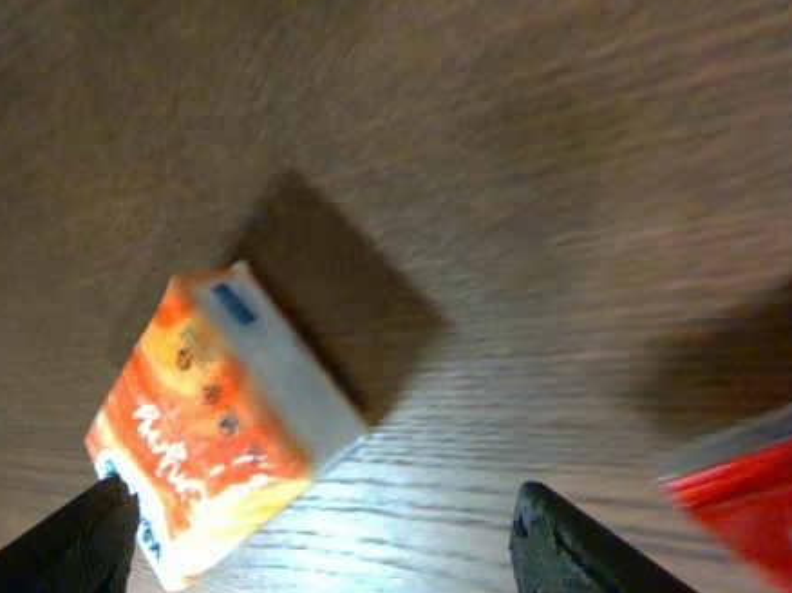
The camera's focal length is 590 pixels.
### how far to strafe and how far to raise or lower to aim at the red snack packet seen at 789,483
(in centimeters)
5.7 centimetres right and 2.1 centimetres up

